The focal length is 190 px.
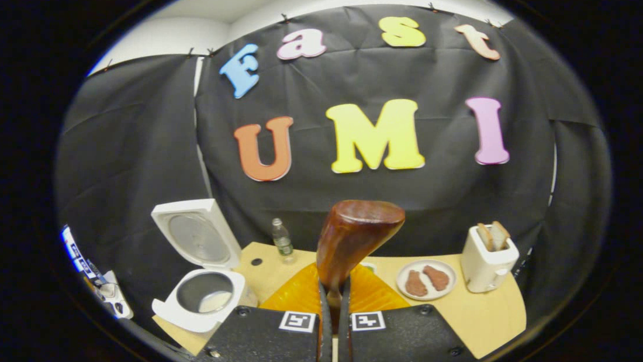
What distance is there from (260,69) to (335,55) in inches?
15.06

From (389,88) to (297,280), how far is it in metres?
0.784

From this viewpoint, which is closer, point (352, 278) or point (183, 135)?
point (352, 278)

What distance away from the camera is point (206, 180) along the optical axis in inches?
37.50

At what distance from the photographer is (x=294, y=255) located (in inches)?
27.26

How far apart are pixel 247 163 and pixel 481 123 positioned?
3.515 ft

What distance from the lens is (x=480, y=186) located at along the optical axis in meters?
0.549

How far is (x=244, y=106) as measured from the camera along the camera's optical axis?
32.25 inches

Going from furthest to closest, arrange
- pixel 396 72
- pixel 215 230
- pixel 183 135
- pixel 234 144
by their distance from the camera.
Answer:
pixel 234 144 → pixel 183 135 → pixel 396 72 → pixel 215 230

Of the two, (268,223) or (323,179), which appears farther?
(268,223)

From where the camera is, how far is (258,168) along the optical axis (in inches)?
33.56

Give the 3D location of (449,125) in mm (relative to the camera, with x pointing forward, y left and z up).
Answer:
(575, -493, 253)

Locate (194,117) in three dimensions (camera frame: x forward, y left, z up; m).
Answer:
(0.845, 0.737, 0.420)

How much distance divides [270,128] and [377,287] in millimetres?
833

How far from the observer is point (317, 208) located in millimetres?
799

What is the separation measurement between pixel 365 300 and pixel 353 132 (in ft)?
2.311

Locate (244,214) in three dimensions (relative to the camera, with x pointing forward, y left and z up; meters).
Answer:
(0.942, 0.422, -0.204)

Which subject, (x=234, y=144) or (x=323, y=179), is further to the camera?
(x=234, y=144)

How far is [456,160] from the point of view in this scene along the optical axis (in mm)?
579

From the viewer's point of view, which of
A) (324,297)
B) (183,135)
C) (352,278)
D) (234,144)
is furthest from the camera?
(234,144)

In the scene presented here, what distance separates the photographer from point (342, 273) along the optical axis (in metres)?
0.090

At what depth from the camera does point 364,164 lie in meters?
0.719

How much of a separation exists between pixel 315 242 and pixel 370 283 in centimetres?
77.0
